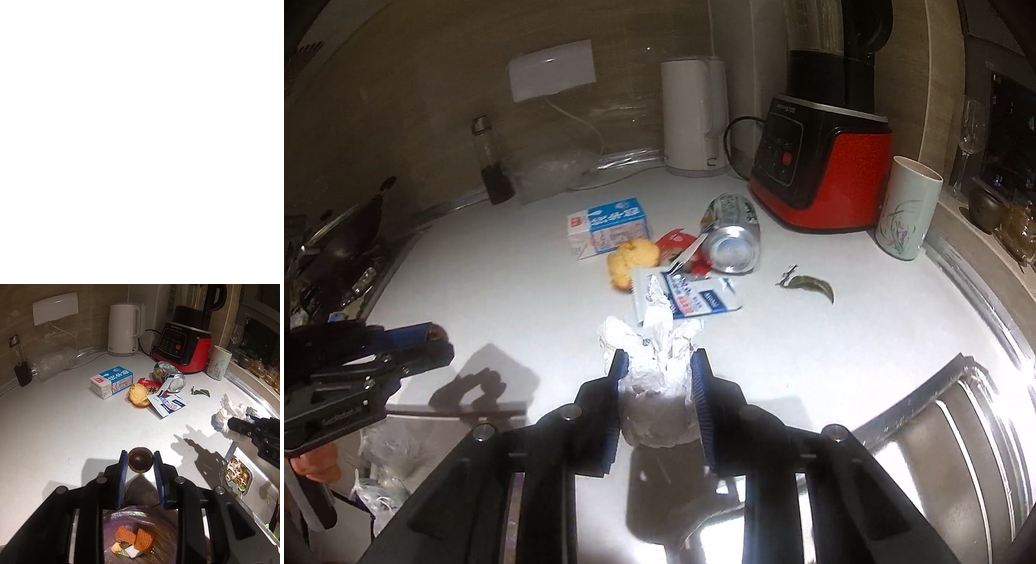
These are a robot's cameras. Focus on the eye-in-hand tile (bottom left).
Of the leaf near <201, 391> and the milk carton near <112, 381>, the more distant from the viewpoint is the leaf.
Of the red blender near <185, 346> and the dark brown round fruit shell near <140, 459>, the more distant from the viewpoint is the red blender.
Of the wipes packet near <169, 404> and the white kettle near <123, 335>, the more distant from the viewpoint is the white kettle.
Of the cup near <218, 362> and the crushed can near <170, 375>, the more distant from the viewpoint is the cup.
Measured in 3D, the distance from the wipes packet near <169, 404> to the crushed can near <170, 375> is 8.2 cm.
